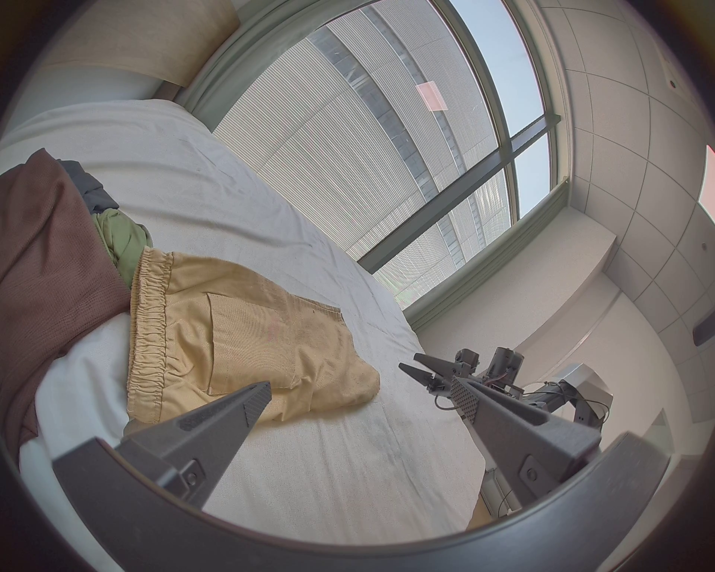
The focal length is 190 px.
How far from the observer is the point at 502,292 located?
1.789 meters

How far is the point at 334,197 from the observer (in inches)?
45.89

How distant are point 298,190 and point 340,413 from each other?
3.732 feet

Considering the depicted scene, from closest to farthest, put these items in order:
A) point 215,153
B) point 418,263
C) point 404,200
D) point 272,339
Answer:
1. point 272,339
2. point 215,153
3. point 404,200
4. point 418,263

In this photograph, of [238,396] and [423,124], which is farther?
[423,124]

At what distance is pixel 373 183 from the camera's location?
119.1 cm

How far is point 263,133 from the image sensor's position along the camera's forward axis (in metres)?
0.782

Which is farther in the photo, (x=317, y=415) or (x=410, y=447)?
(x=410, y=447)

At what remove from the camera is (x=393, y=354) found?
728 mm

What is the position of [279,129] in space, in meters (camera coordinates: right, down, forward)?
(-0.409, -0.826, 0.802)

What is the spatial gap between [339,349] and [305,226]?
69.5 cm

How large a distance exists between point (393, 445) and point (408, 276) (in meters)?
1.505

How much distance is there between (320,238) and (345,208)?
1.274 feet

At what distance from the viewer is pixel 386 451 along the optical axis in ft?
1.057

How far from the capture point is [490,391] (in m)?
0.068

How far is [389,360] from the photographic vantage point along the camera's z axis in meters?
0.655

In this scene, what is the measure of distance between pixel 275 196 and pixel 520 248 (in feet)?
8.069

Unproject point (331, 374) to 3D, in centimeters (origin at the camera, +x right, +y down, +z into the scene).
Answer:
(-4.5, 15.1, 31.6)

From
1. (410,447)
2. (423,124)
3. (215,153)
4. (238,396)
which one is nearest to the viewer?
(238,396)

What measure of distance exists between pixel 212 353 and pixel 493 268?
7.751ft

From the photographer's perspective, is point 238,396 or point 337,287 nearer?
point 238,396

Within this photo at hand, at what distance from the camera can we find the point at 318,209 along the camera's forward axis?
117.9 cm

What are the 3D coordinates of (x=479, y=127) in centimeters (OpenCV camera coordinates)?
(95.6, -124.2, 108.1)
